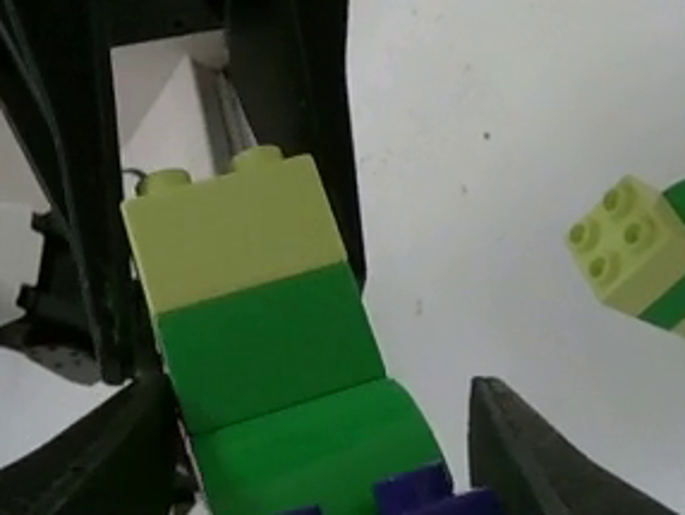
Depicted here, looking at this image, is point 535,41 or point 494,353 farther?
point 535,41

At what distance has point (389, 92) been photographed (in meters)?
0.56

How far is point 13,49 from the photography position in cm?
17.3

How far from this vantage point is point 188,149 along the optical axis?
0.76m

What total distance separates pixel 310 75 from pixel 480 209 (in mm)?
308

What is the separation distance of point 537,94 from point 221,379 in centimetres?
34.5

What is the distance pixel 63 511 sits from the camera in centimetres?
9.0

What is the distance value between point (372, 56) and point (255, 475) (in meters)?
0.49

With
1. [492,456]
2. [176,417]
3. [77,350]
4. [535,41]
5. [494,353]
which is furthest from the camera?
[77,350]

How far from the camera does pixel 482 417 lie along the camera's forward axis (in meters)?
0.12

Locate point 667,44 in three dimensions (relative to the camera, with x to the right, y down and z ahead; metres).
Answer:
(0.137, -0.090, 0.396)

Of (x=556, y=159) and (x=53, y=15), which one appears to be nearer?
(x=53, y=15)

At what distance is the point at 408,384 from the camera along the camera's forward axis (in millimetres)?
469

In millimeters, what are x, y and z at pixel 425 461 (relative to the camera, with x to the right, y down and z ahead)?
(11, 28, 128)

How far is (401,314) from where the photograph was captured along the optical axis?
0.49 metres

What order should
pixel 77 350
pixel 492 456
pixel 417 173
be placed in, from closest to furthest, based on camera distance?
pixel 492 456 < pixel 417 173 < pixel 77 350

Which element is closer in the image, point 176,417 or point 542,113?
point 176,417

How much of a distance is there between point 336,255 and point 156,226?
0.093 feet

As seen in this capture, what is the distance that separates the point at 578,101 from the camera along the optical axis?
428 millimetres

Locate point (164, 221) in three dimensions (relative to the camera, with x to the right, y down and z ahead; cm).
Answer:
(-2.8, -0.6, 14.7)

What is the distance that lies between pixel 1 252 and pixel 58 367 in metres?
0.08

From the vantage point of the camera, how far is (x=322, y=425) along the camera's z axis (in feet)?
0.44

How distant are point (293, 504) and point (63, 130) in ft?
0.23
